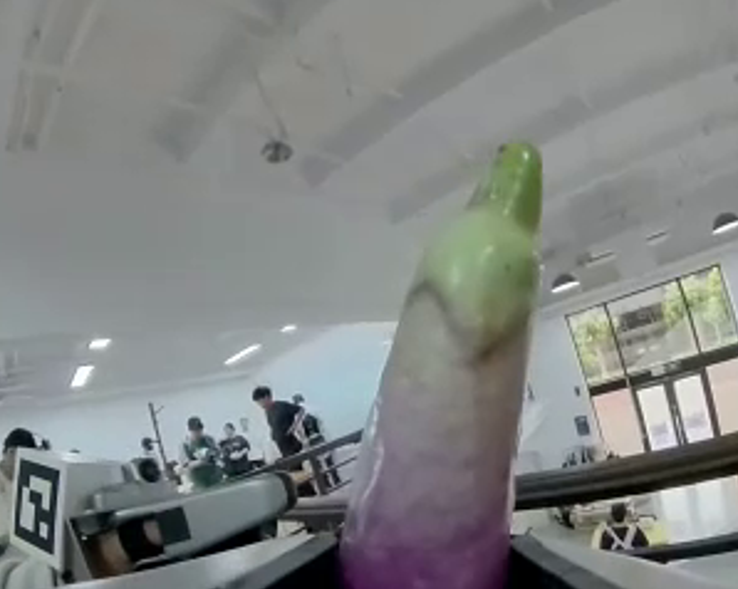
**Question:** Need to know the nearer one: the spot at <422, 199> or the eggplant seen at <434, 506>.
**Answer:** eggplant seen at <434, 506>

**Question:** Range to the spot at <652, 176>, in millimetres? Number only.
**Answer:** 4861

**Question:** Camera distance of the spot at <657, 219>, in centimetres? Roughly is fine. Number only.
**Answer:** 553

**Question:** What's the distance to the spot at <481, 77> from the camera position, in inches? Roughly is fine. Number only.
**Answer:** 126

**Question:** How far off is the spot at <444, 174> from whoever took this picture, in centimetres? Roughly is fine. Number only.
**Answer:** 464

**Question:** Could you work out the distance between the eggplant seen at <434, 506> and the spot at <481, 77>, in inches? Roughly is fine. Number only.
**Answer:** 153

